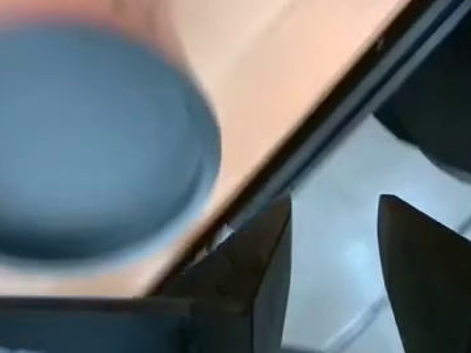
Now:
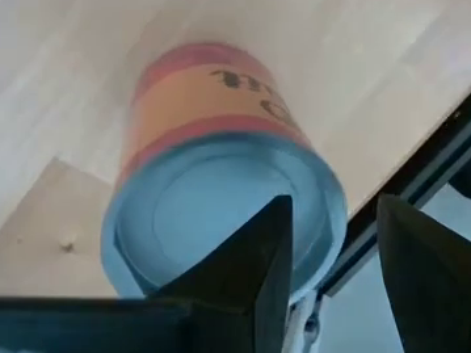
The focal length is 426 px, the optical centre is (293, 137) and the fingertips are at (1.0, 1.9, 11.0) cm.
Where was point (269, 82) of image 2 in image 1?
out of view
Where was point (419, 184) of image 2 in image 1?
[336, 121]
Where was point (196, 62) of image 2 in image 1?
out of view
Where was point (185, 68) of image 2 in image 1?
out of view
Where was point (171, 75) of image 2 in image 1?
out of view
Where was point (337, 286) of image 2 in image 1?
[240, 214]
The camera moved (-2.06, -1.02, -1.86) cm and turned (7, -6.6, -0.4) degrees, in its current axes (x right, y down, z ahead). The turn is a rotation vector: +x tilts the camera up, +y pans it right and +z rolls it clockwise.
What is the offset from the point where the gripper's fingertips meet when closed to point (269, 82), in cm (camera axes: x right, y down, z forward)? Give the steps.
In image 1: out of view, so can't triangulate
Depth by eye ~ 17.7 cm
Right of the camera = (x - centre x) * depth / focal length = (269 - 293) * 17.7 / 426 = -1.0 cm
Down from the camera = (y - centre y) * depth / focal length = (82 - 137) * 17.7 / 426 = -2.3 cm
Offset = (right, down, depth) - fingertips = (-1.0, -2.3, 17.7) - (1.0, 1.9, 11.0) = (-2.0, -4.2, 6.7) cm
Between the fingers? no
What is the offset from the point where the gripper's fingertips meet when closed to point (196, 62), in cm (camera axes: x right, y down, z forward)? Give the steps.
In image 1: out of view, so can't triangulate
Depth by eye ~ 15.8 cm
Right of the camera = (x - centre x) * depth / focal length = (196 - 293) * 15.8 / 426 = -3.6 cm
Down from the camera = (y - centre y) * depth / focal length = (62 - 137) * 15.8 / 426 = -2.8 cm
Offset = (right, down, depth) - fingertips = (-3.6, -2.8, 15.8) - (1.0, 1.9, 11.0) = (-4.6, -4.7, 4.8) cm
Between the fingers? no
